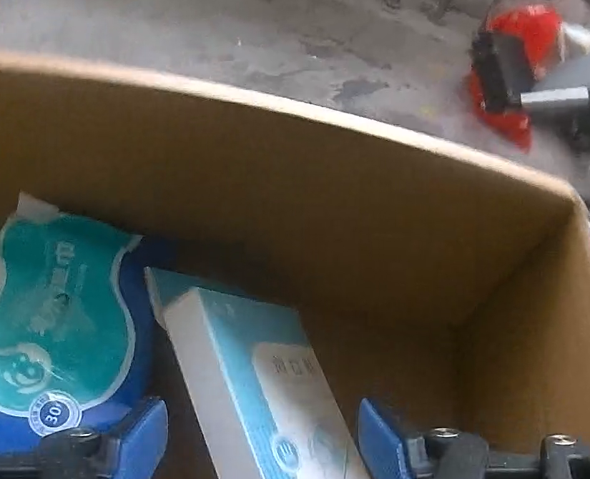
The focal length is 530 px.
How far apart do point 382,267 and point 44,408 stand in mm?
144

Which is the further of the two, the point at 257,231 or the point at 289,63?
the point at 289,63

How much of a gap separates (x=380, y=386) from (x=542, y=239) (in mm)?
96

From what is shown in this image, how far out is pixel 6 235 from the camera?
0.625ft

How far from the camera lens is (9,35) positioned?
3.435 ft

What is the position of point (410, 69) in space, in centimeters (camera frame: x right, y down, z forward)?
(28.9, -42.7, 127.0)

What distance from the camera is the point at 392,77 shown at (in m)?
1.228

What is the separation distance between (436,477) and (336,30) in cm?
136.0

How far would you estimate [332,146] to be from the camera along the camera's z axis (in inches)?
6.86

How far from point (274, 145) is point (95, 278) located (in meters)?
0.083

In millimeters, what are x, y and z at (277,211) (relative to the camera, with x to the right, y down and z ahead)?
(-7, -11, 200)

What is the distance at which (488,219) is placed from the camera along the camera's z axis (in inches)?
7.72

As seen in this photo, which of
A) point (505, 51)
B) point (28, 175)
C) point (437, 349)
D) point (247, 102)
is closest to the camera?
point (247, 102)

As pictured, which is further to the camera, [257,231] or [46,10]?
[46,10]

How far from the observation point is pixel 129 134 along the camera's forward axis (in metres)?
0.178

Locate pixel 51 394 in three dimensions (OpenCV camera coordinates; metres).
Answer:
(-0.082, 0.052, 0.161)

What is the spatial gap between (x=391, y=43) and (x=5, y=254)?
1309 millimetres

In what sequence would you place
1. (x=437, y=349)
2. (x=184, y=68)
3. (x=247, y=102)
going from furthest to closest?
1. (x=184, y=68)
2. (x=437, y=349)
3. (x=247, y=102)

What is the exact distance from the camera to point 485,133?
1.184m

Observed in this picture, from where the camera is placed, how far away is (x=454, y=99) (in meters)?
1.239

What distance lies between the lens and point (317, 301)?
24.3 cm

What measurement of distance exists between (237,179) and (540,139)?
1.236 m

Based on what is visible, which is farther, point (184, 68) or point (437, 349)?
point (184, 68)
